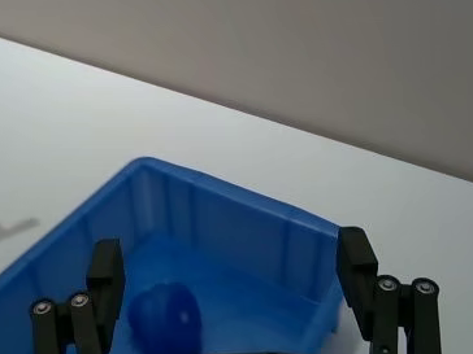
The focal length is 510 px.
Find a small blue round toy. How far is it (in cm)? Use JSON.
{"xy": [163, 317], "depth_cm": 29.9}
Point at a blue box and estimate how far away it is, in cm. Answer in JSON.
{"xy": [252, 256], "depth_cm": 36.2}
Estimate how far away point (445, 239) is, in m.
0.403
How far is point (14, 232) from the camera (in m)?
0.429
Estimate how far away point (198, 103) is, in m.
0.568
